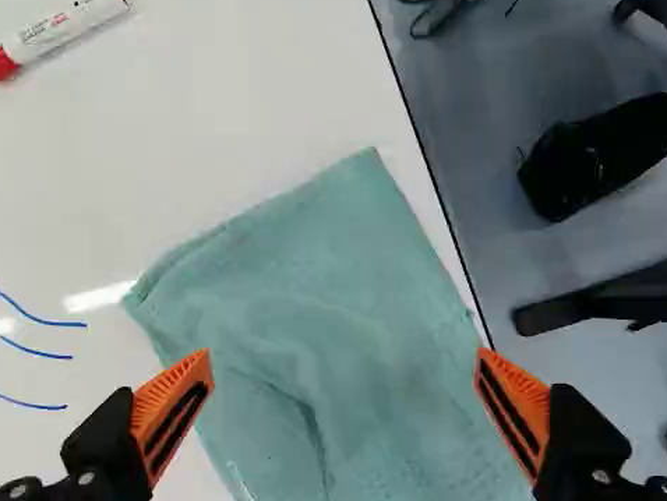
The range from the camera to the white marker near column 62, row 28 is 25.1 centimetres.
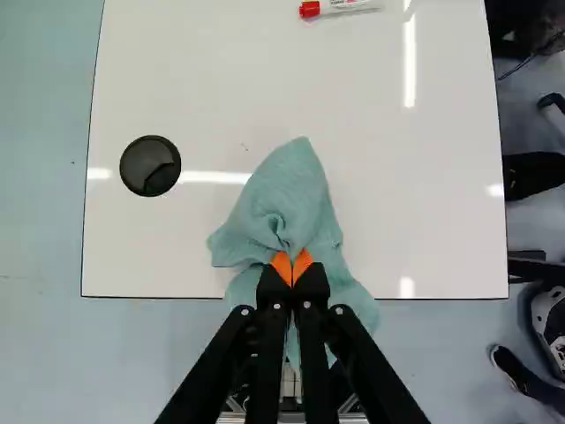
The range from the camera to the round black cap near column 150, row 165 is 30.5 centimetres.
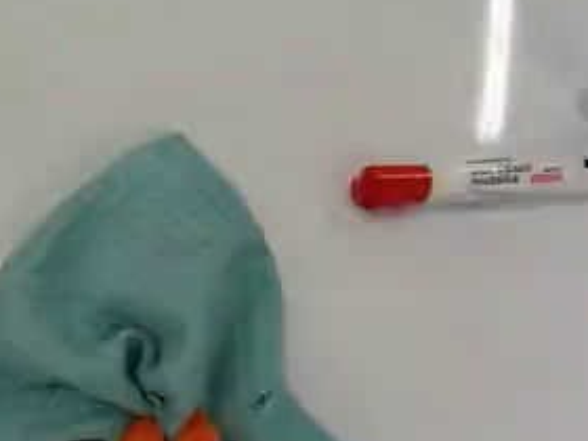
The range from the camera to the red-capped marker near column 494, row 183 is 23.9 centimetres.
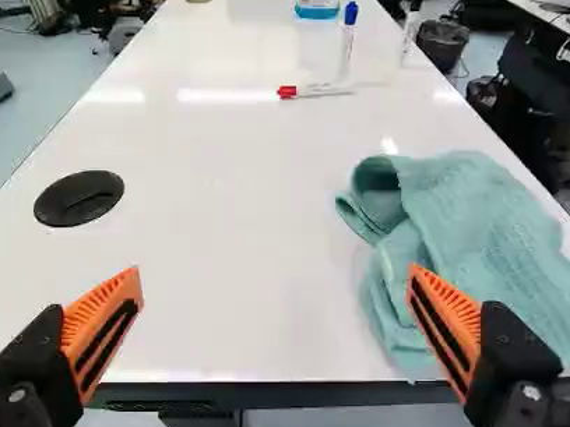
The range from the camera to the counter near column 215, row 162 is 39.8 centimetres.
